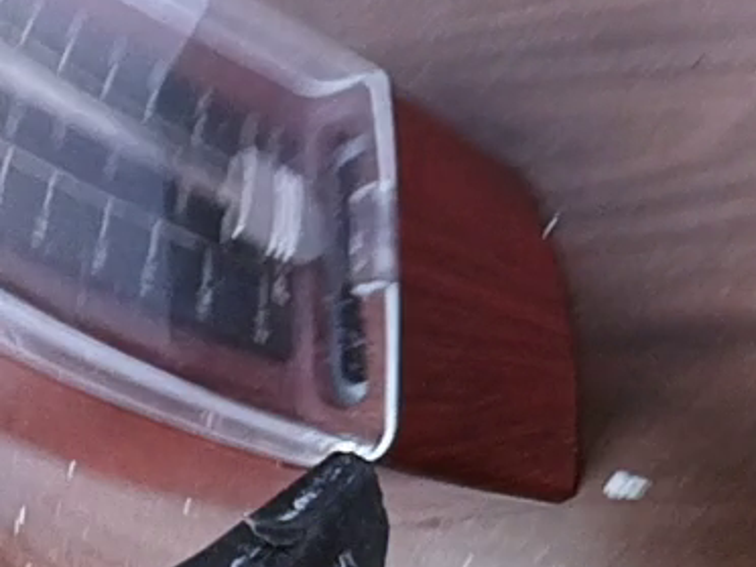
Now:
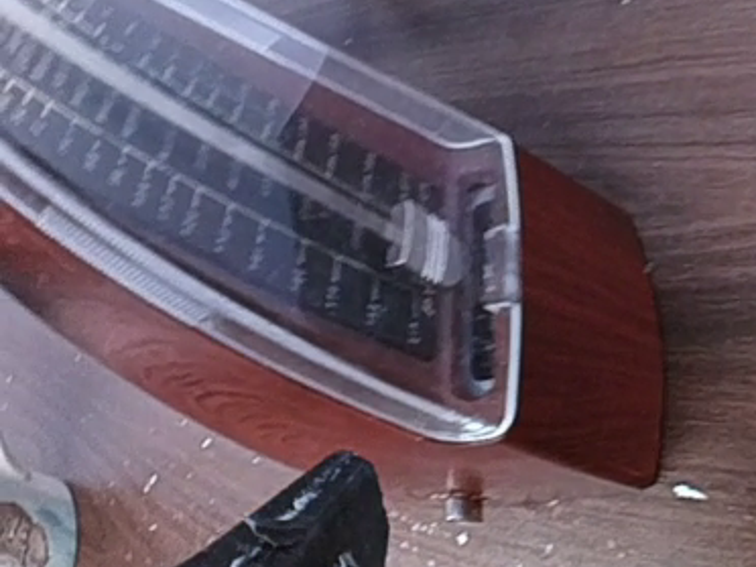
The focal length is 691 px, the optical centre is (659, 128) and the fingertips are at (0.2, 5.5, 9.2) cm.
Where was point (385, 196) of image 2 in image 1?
[222, 143]
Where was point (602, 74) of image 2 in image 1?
[486, 14]
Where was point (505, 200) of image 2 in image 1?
[375, 151]
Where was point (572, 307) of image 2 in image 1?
[461, 287]
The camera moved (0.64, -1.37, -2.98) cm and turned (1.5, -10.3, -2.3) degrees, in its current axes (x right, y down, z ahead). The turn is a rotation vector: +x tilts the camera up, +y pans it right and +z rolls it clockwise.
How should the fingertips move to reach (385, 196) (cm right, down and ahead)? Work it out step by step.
In image 1: (222, 143)
Lens distortion: too large to triangulate
Depth ≈ 15.3 cm
Right of the camera ≈ -6.4 cm
Down from the camera ≈ 1.6 cm
From the fingertips = (right, down, depth) − fingertips = (-6.4, 1.6, 15.3) − (0.2, 5.5, 9.2) = (-6.6, -3.9, 6.1) cm
Between the fingers? no
